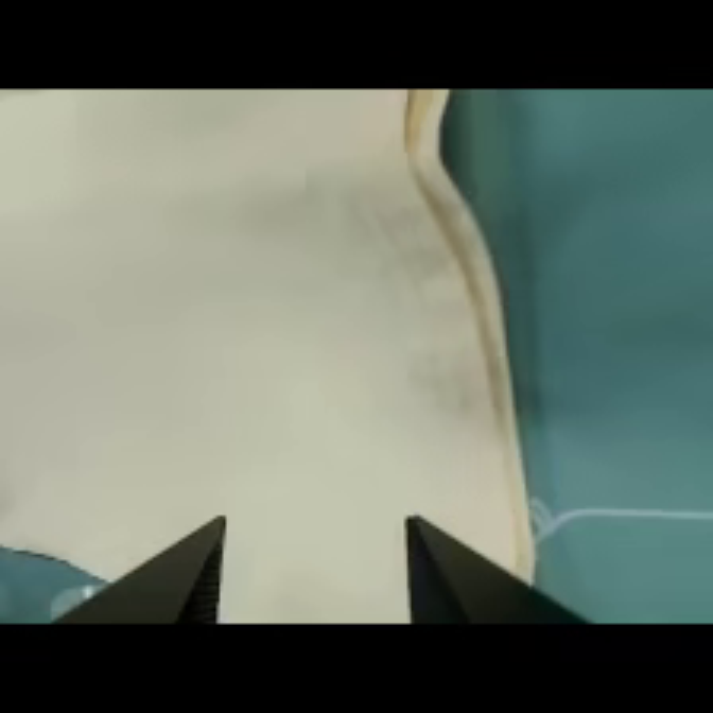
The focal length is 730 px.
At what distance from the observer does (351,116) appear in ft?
0.588

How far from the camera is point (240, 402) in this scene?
0.242 m

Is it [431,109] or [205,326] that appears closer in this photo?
[431,109]

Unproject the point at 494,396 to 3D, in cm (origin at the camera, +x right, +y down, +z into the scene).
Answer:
(4.7, 0.0, 18.3)

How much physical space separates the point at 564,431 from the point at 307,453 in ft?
0.274

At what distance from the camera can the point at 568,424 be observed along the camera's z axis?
0.578ft

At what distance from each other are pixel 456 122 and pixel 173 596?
12.0 cm

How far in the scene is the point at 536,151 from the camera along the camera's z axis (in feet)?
0.518

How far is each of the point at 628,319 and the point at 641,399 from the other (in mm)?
19

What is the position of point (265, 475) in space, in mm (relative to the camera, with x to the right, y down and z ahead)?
(-15, 27, 248)

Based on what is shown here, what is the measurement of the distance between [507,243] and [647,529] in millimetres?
76

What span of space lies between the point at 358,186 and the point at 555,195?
50mm

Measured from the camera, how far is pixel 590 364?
0.167 meters

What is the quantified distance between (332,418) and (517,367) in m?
0.061

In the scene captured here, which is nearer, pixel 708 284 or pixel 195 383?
pixel 708 284

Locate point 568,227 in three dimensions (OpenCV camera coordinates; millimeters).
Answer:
(56, -37, 159)

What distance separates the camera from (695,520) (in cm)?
16.6

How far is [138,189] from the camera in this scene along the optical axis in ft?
0.769

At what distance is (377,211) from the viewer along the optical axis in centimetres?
18.5

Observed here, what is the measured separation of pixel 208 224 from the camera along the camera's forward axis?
22.2cm
